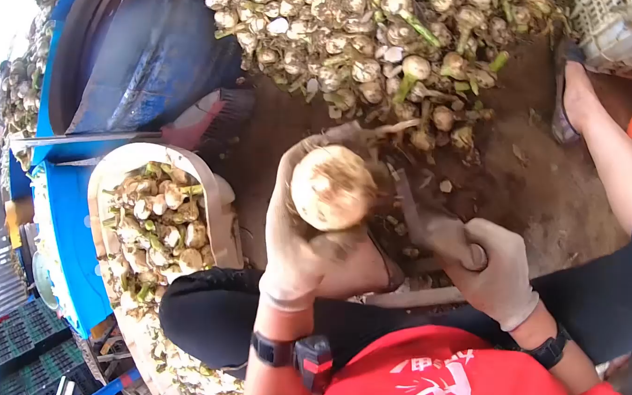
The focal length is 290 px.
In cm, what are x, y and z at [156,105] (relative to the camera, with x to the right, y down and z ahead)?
(-37.8, -21.0, 56.6)

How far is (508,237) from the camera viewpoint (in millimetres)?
228

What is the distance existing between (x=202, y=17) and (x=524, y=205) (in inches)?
32.30

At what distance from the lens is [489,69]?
1.480 feet

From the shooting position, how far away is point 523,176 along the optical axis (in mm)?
502

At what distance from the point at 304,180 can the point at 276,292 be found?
0.358ft

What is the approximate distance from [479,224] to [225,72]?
677 mm

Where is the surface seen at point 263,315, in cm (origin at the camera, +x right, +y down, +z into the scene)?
(-5.7, 12.0, 27.2)

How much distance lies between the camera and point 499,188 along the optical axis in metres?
0.530

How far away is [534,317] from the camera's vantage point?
212 mm

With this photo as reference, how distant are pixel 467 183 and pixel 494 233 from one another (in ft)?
1.198

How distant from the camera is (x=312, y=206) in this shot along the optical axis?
208mm

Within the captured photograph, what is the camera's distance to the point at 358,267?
52.2 centimetres

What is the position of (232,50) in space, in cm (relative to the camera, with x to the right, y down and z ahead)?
(-22.1, -36.5, 63.1)

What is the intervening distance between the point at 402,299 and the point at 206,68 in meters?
0.655

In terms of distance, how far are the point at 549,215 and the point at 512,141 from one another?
198 mm

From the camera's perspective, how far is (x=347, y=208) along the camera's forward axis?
202 millimetres

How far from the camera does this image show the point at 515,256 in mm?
220
